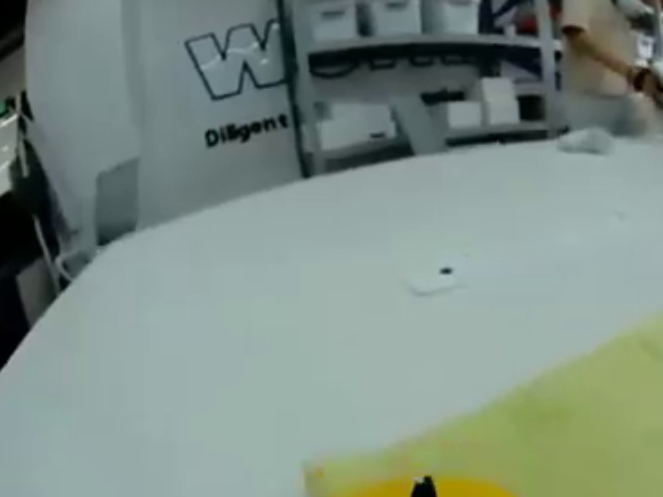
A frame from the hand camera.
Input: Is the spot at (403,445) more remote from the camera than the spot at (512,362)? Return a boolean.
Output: False
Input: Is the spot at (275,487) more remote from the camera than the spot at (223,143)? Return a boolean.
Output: False
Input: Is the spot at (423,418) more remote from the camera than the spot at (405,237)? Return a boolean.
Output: False
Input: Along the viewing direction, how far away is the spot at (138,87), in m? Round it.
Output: From the lens, the spot at (138,87) is about 1.98 meters away.
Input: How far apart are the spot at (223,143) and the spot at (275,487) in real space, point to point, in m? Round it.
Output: The distance separating the spot at (223,143) and the spot at (275,487) is roughly 2.37 meters.
